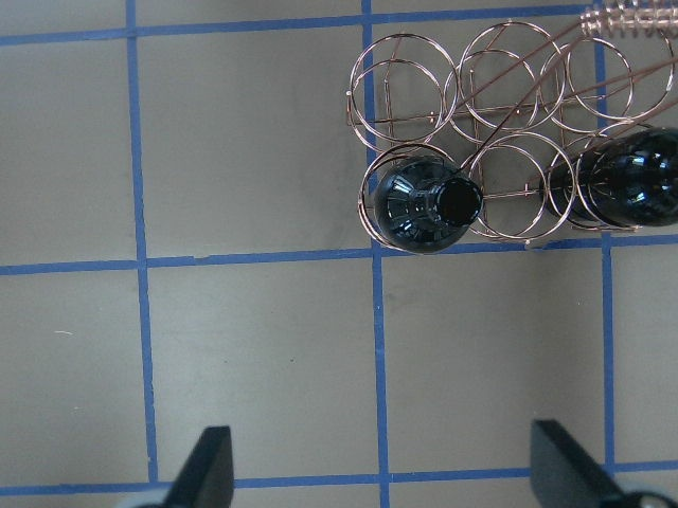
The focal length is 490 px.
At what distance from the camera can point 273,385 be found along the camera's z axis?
20.29 inches

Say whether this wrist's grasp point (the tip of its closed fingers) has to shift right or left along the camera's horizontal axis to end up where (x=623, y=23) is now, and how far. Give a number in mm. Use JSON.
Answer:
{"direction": "right", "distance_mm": 96}

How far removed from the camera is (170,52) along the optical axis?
0.50 metres

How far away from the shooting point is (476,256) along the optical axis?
0.51 metres

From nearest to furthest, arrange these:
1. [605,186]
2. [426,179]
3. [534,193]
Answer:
[426,179] < [605,186] < [534,193]

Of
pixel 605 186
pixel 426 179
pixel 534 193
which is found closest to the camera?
pixel 426 179

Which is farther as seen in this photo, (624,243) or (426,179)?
(624,243)

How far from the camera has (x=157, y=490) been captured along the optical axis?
1.710 ft

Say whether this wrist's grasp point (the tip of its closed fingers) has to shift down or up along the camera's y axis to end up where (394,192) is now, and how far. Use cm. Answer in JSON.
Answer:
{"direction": "up", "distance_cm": 10.1}

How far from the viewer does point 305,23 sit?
0.50 meters

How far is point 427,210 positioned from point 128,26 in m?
0.41

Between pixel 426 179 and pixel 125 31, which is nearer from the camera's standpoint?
pixel 426 179

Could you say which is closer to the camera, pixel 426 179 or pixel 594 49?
pixel 426 179

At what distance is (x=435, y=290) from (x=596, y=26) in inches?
13.57

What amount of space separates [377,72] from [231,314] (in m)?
0.29

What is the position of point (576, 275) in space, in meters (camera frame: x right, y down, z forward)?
(0.240, 0.026, 0.507)

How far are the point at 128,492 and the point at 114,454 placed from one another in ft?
0.14

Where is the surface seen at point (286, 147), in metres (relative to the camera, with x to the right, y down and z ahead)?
(-0.061, -0.107, 0.506)

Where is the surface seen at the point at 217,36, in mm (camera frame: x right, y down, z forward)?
(-131, -220, 502)

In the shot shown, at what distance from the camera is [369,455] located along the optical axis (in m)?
0.52

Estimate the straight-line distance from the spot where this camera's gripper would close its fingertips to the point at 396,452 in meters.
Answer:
0.39

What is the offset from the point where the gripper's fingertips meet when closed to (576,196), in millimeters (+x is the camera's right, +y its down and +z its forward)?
(183, -106, 251)

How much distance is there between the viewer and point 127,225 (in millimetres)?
511

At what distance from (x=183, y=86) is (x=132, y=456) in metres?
0.39

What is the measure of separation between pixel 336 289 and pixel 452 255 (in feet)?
0.41

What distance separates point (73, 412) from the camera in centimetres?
51.9

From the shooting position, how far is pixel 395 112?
0.50 meters
